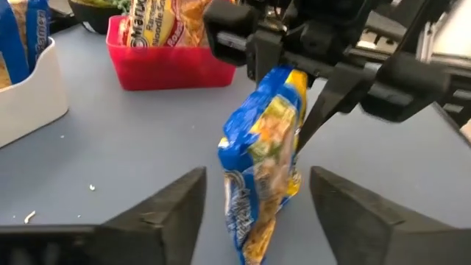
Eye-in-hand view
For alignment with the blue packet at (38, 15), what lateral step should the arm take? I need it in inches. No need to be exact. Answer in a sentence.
Compared with the fingertips, the blue packet at (38, 15) sits off to the side by 8 in left.
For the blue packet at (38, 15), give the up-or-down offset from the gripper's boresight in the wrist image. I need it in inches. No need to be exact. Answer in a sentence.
The end-effector-frame vertical offset from the gripper line to the blue packet at (38, 15) comes out to 3 in up.
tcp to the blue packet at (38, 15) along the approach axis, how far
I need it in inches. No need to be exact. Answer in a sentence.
In the pointing direction, the distance still to close between the jaws and the blue packet at (38, 15) is 6 in.
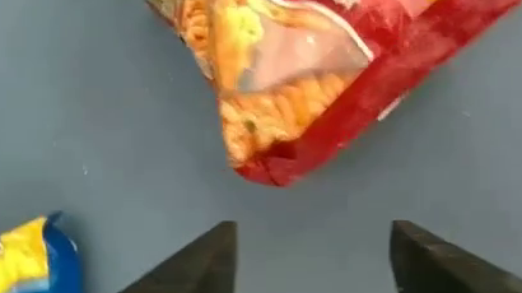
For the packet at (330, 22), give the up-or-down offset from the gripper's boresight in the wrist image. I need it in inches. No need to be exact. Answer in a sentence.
The end-effector-frame vertical offset from the gripper line to the packet at (330, 22) comes out to 2 in up.
